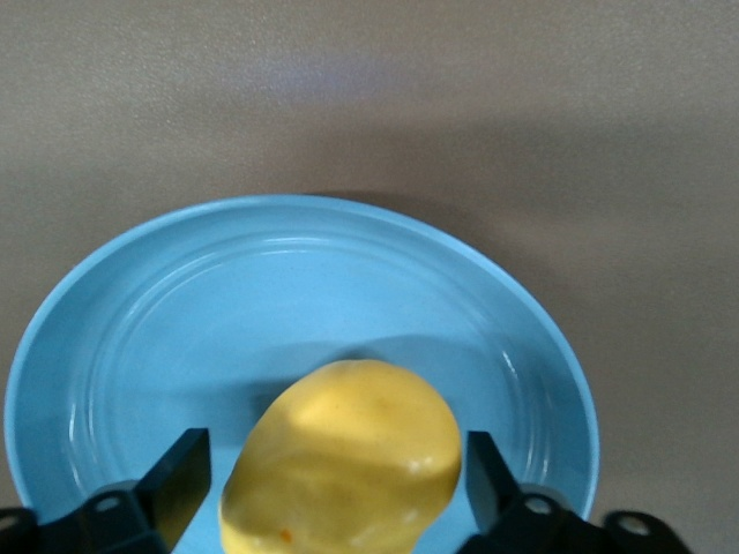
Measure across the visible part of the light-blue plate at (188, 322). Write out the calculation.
Real span ≈ 17.6 cm
Edge pixels: (7, 396), (564, 341)
Span in the image = √((564 − 7)² + (396 − 341)²) = 560 px
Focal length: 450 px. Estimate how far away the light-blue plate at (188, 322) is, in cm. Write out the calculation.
Distance = focal length × real span / span in the image = 450 × 17.6 / 560 = 14.1 cm
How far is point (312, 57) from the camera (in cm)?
13.5
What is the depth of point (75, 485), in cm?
16.7
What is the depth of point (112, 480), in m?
0.170
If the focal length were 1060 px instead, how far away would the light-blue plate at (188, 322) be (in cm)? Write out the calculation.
Distance = focal length × real span / span in the image = 1060 × 17.6 / 560 = 33.3 cm
